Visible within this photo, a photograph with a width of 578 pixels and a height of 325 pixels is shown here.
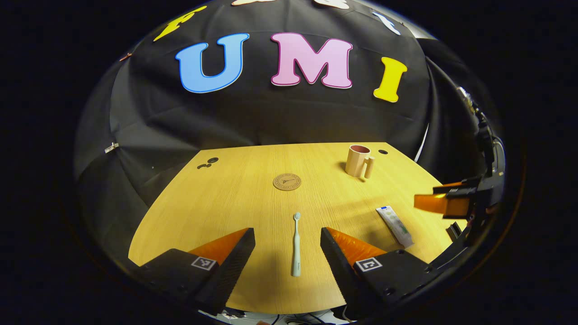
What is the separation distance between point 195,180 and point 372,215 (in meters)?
0.58

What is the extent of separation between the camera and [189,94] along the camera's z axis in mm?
444

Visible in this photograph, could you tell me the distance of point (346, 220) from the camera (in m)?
0.30

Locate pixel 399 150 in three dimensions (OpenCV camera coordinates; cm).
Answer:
(74.0, -11.8, 75.8)

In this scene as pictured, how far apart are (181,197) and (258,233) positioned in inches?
11.82

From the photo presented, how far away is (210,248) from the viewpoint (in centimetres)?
9.0

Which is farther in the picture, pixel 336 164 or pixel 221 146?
pixel 221 146

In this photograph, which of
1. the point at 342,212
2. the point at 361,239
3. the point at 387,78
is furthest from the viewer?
the point at 387,78

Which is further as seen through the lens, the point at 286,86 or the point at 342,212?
the point at 286,86

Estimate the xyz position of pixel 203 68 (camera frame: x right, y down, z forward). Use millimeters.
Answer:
(-348, -449, 378)

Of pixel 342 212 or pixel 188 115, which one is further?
pixel 188 115

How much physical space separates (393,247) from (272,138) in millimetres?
677

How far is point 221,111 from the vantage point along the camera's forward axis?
54.8cm

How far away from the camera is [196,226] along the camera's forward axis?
0.912 ft

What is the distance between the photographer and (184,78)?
37.6cm

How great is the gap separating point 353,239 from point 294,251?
0.18 m

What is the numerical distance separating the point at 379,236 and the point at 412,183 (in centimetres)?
32.2

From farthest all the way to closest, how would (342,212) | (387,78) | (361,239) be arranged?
(387,78) > (342,212) > (361,239)

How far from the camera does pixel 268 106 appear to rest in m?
0.57

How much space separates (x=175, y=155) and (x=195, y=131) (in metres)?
0.19

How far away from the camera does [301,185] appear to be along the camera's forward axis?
1.419 ft

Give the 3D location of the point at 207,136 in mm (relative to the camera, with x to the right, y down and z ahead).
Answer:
(-406, -166, 621)

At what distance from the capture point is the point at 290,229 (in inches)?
11.47
